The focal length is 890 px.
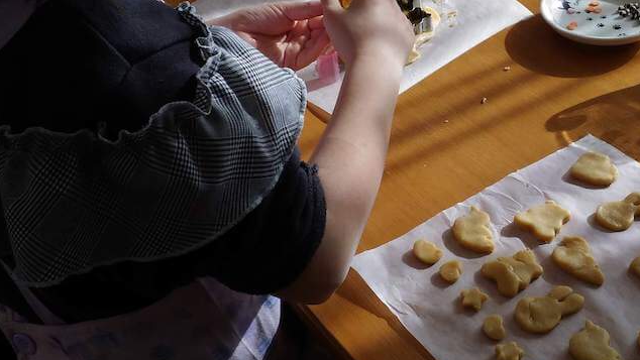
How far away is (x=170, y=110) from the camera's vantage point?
2.06 ft

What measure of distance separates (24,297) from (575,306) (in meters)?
0.46

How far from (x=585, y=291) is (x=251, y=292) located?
27 centimetres

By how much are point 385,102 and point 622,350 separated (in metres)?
0.32

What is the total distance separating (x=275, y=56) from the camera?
102 centimetres

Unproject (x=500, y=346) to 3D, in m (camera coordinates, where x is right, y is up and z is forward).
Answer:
(0.14, -0.13, 0.68)

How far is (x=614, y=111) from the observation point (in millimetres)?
891

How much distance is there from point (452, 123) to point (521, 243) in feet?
0.61

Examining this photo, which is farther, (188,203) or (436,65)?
(436,65)

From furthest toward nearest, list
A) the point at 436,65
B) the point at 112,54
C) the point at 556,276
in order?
the point at 436,65, the point at 556,276, the point at 112,54

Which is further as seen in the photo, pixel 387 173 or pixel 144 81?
pixel 387 173

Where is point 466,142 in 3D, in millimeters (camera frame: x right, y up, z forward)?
(148, 38, 884)

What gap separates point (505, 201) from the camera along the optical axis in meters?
0.81

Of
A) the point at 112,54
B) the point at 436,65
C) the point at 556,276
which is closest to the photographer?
the point at 112,54

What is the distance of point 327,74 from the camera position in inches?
40.0

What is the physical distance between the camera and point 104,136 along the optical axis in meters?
0.62

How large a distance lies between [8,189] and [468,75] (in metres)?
0.52

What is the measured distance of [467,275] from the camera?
75 cm

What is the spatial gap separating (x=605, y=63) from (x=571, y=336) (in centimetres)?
40

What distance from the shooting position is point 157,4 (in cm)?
69

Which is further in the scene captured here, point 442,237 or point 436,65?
point 436,65

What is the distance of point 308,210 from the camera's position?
0.69 m

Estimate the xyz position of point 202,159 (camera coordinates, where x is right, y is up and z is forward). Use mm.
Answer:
(-82, 14, 642)
